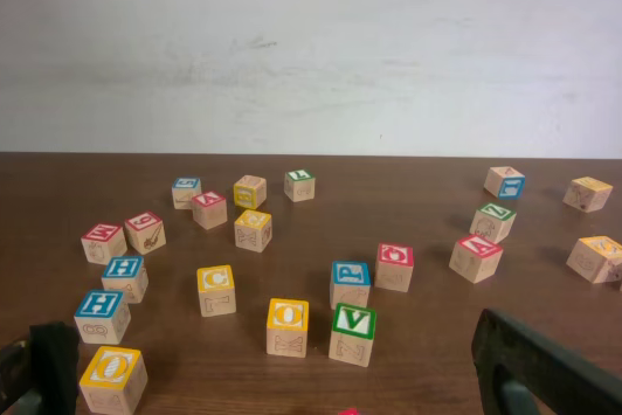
> Width of the cube at (354,319) greater than 4 cm? True or false?
False.
> Sanity check: how long is the cube at (354,319) really? Use a full sentence.
In real life, the cube at (354,319) is about 4.1 cm long.
> how far away is the cube at (354,319) from the camera in this shot
Use a full sentence.
The z-distance from the camera to the cube at (354,319) is 28.1 cm.
